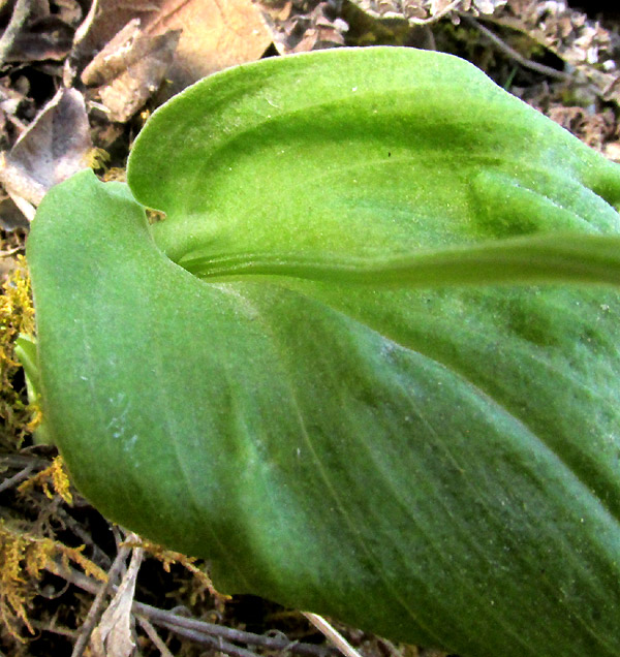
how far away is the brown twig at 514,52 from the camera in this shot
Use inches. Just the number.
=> 8.5
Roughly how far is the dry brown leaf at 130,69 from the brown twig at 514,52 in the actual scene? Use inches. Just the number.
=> 3.0
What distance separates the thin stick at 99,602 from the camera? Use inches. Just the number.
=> 6.6
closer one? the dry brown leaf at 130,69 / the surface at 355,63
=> surface at 355,63
